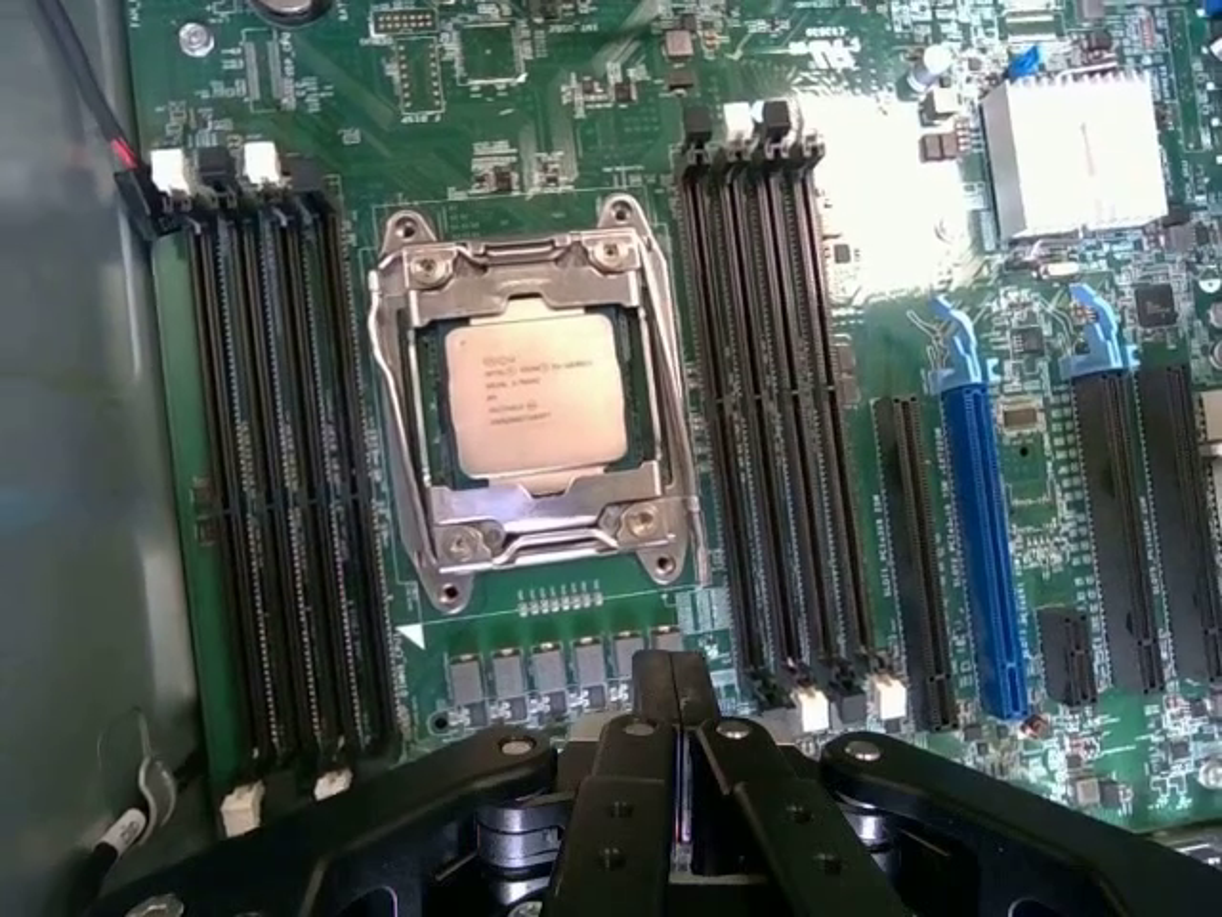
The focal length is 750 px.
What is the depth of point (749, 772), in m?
0.10
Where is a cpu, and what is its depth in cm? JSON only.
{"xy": [535, 392], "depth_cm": 18.8}
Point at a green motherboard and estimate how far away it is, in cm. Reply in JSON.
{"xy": [554, 113], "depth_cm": 19.9}
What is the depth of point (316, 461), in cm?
18.6
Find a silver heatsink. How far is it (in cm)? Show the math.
Location: (1068, 153)
Opposite edges: (991, 164), (1160, 144)
Size in pixels = sqrt((1160 - 991)^2 + (164 - 144)^2) = 170 px
Physical size ≈ 4.7 cm
Depth = focal length * physical size / size in pixels = 750 * 4.7 / 170 = 20.7 cm
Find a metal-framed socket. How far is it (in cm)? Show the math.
Location: (411, 384)
Opposite edges: (511, 241), (551, 563)
Size in pixels = sqrt((551 - 511)^2 + (563 - 241)^2) = 324 px
Physical size ≈ 8.2 cm
Depth = focal length * physical size / size in pixels = 750 * 8.2 / 324 = 19.0 cm
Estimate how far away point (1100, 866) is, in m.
0.08
